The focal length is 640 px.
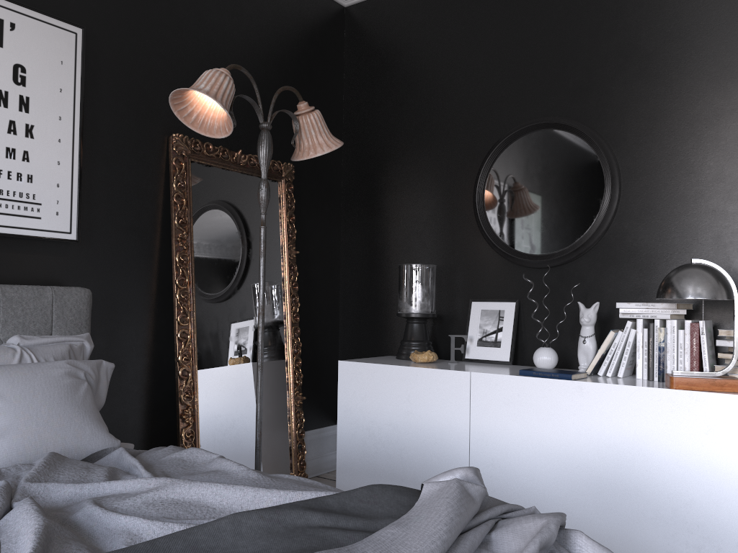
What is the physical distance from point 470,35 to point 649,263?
192 centimetres

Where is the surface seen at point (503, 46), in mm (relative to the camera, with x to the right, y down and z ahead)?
(865, -1564, 4112)

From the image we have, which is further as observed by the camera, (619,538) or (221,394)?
(221,394)

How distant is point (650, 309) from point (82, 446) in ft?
8.71

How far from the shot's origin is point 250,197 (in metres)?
4.07

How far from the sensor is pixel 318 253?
4.67 metres

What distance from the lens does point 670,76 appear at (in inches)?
138

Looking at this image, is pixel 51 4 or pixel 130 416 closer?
pixel 51 4

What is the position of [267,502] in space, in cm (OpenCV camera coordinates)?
(-28, 58, 175)

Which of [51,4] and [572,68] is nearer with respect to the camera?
[51,4]

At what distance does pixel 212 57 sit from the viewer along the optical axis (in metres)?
3.88

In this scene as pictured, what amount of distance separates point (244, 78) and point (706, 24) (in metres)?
2.69

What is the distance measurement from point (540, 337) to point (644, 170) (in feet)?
3.71

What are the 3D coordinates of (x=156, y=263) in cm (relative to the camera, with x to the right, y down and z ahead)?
(-119, -15, 356)

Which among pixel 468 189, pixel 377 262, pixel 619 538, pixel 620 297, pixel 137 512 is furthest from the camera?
pixel 377 262

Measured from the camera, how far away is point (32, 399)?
230 cm

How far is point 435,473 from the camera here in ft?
11.7

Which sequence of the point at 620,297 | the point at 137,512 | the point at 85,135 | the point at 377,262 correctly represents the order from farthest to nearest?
the point at 377,262 → the point at 620,297 → the point at 85,135 → the point at 137,512

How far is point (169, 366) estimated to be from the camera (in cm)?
364

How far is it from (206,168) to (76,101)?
2.73 feet

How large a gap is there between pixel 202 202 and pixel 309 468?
79.5 inches

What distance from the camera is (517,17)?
4064 millimetres

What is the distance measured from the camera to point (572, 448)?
10.2 feet
